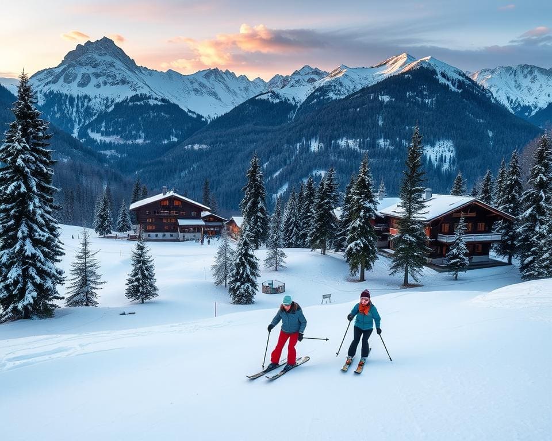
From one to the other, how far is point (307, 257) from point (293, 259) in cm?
189

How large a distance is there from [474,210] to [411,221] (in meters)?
14.9

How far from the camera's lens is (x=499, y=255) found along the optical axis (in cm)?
4753

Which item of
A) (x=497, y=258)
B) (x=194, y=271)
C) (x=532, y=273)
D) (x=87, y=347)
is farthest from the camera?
(x=497, y=258)

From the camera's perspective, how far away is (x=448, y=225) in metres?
44.1

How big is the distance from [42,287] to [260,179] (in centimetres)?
3489

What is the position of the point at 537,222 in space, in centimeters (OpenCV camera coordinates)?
(2869, 22, 3672)

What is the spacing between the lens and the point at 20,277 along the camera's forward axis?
1981 centimetres

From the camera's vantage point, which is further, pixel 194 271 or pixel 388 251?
pixel 388 251

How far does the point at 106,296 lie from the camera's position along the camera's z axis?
32156 millimetres

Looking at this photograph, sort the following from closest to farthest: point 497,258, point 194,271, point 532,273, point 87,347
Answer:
point 87,347 → point 532,273 → point 194,271 → point 497,258

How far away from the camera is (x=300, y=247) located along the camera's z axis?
201 feet

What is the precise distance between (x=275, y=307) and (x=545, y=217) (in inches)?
1168

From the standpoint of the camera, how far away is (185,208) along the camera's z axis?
73438 millimetres

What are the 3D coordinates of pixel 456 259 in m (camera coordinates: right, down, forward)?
(20.39, 4.39, 37.91)

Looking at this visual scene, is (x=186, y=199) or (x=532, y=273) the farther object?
(x=186, y=199)

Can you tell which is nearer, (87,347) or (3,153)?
(87,347)

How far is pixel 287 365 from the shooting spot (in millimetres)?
8938

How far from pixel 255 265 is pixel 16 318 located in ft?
60.9

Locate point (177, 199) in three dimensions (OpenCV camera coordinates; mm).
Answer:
(-21368, -4548, 72625)

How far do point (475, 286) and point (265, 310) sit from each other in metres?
24.9

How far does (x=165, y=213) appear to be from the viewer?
236ft

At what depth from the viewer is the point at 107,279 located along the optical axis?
40000 mm
